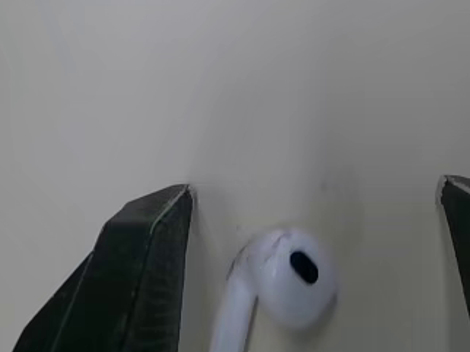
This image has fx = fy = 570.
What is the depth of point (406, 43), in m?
0.103
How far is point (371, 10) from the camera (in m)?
0.104
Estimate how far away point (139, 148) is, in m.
0.105
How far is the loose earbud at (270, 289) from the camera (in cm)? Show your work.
Real size ~ 2.4 cm
Opposite edges: (213, 329), (325, 251)
Size in the image = sqrt((325 - 213)**2 + (329 - 251)**2) = 136 px
Depth = focal length * real size / size in the image = 570 * 2.4 / 136 = 10.1 cm
